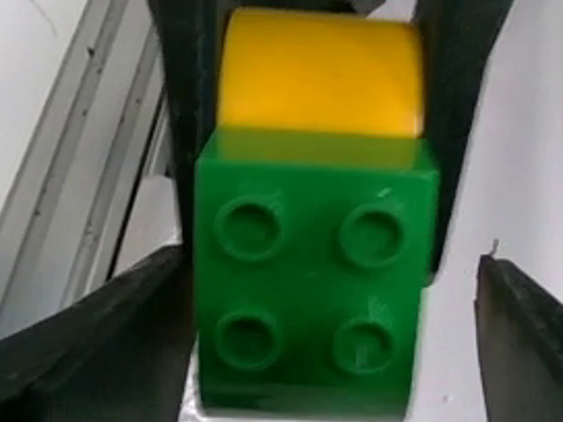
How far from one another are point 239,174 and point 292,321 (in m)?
0.023

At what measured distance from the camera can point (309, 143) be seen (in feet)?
0.396

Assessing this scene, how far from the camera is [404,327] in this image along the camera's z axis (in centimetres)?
12.0

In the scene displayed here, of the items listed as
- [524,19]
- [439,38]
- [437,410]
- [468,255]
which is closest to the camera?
[439,38]

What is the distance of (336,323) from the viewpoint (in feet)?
0.394

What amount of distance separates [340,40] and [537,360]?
0.199ft

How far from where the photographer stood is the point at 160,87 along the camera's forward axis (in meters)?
0.540

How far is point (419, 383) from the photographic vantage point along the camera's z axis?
20.49 inches

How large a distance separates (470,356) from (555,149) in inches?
8.47

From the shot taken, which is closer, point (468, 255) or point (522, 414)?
point (522, 414)

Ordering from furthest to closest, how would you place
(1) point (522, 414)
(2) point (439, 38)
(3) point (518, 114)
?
(3) point (518, 114), (2) point (439, 38), (1) point (522, 414)

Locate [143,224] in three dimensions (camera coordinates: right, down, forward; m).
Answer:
(-0.078, 0.007, 0.479)

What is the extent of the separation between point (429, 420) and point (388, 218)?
42.7cm

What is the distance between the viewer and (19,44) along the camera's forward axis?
19.60 inches

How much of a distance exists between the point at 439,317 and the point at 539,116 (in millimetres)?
224

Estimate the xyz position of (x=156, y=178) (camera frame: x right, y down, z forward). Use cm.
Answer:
(-7.3, -1.9, 49.4)

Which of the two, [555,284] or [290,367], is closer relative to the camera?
[290,367]

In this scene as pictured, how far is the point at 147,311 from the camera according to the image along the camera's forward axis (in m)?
0.121

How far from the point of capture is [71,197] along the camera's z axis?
48.1cm

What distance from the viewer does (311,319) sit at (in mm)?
120

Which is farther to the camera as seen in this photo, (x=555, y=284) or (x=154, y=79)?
(x=555, y=284)

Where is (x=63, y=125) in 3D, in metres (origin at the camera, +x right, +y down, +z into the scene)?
(-0.128, -0.051, 0.494)

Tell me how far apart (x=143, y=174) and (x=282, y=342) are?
0.393m
